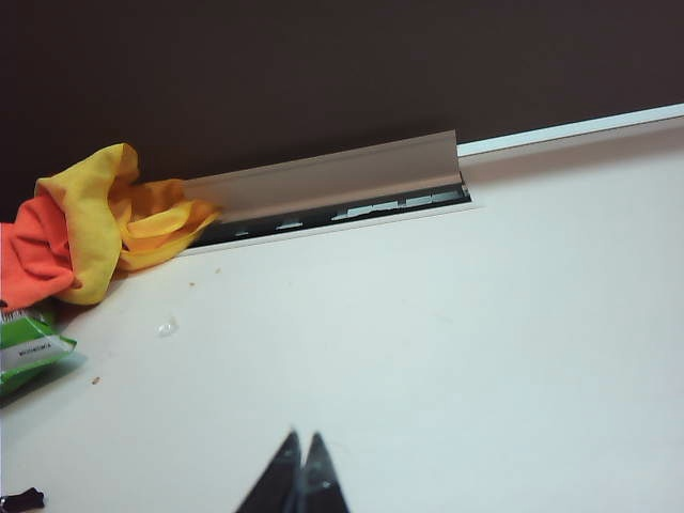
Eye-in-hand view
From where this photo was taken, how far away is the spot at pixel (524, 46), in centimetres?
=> 58.1 centimetres
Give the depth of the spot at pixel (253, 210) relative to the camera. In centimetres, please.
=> 67.3 centimetres
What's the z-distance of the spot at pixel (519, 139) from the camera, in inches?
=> 25.7 inches
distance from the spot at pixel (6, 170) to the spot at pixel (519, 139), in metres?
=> 0.727 metres
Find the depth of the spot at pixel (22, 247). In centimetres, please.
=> 54.0 centimetres
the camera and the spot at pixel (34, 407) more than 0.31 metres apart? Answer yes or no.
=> Yes
